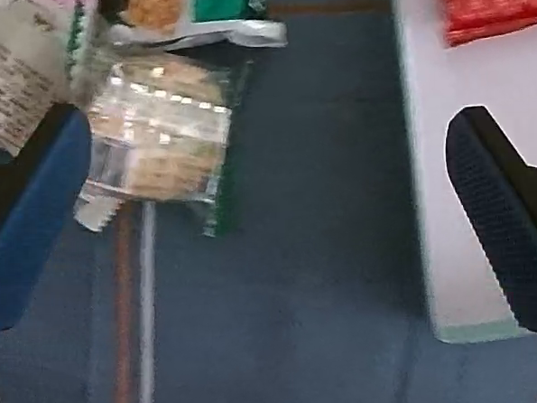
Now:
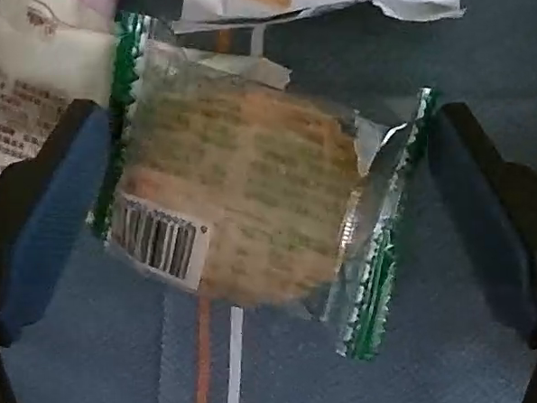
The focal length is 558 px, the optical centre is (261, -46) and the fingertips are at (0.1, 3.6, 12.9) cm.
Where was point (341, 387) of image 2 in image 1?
[221, 312]
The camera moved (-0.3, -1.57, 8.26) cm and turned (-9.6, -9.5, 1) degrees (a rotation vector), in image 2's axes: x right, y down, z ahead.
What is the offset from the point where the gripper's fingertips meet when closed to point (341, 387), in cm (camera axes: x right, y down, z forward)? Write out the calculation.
In image 1: (221, 312)
Lens distortion: too large to triangulate
Estimated depth ≈ 11.4 cm
Right of the camera ≈ 2.1 cm
Down from the camera ≈ 11.5 cm
Offset = (right, down, depth) − fingertips = (2.1, 11.5, 11.4) − (0.1, 3.6, 12.9) = (2.0, 7.9, -1.5) cm
If I closed now, would that point be between the fingertips? no
